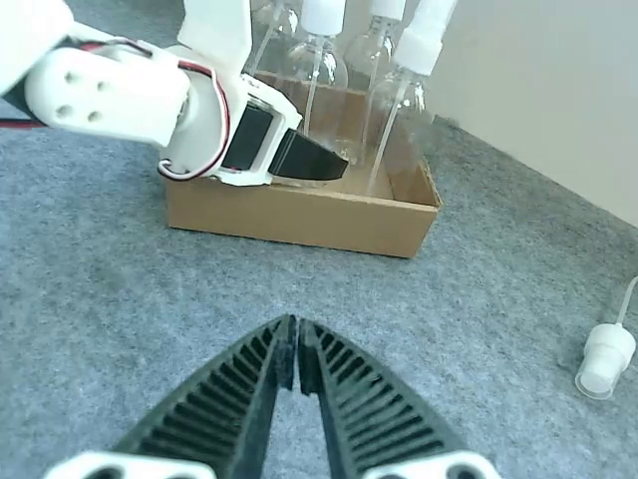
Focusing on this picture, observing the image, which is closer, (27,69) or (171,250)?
(27,69)

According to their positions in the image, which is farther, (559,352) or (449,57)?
(449,57)

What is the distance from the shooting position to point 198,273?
0.238m

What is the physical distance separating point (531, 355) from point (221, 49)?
221mm

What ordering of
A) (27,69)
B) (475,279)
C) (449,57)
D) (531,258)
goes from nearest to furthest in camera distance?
(27,69), (475,279), (531,258), (449,57)

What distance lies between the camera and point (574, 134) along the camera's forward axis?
394 mm

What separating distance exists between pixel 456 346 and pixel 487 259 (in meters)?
0.087

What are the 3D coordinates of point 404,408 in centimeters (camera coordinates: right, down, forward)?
(1.5, 3.4, 9.0)

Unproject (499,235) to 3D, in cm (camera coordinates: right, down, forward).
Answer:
(12.5, -0.4, 33.0)

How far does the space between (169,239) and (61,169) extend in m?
0.087

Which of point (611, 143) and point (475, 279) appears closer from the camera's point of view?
point (475, 279)

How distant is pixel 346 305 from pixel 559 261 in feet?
0.572

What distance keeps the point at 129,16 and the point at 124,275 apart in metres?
0.373

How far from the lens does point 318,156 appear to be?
0.803 ft

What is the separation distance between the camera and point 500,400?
0.731 ft

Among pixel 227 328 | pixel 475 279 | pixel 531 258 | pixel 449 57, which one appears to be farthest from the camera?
pixel 449 57

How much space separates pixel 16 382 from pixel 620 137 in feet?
1.429

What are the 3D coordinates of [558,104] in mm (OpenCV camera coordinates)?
(200, -118, 394)

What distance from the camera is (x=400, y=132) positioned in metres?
0.256

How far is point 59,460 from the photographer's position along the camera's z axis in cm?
16.0

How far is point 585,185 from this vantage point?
0.403m

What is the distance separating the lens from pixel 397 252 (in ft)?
0.916

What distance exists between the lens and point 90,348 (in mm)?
194
